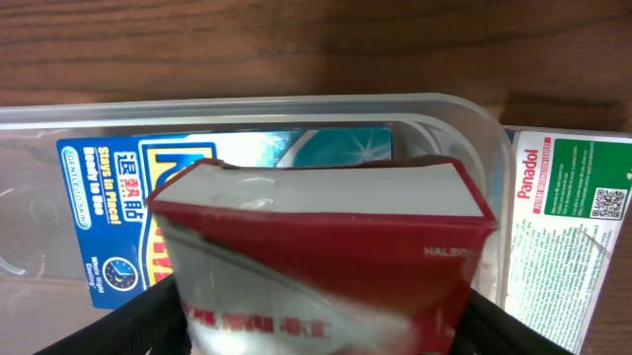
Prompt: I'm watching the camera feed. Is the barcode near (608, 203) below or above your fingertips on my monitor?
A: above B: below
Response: A

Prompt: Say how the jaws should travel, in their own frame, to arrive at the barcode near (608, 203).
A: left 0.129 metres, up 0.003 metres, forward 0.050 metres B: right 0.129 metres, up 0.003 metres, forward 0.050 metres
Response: B

